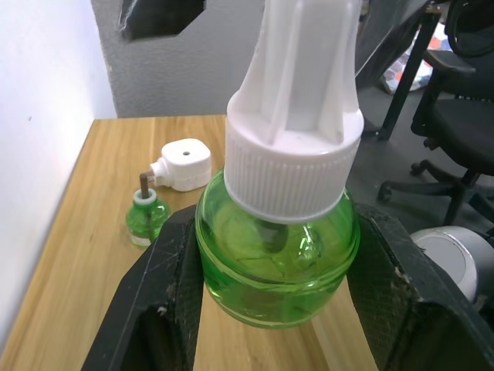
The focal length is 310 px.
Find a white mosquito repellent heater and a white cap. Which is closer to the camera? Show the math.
White mosquito repellent heater: pixel (186, 165), depth: about 34.3 cm
White cap: pixel (292, 147), depth: about 5.5 cm
Compare the depths: 5.5 < 34.3
Closer to the camera: white cap
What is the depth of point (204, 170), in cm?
35.9
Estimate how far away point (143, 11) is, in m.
0.097
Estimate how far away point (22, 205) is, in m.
0.270
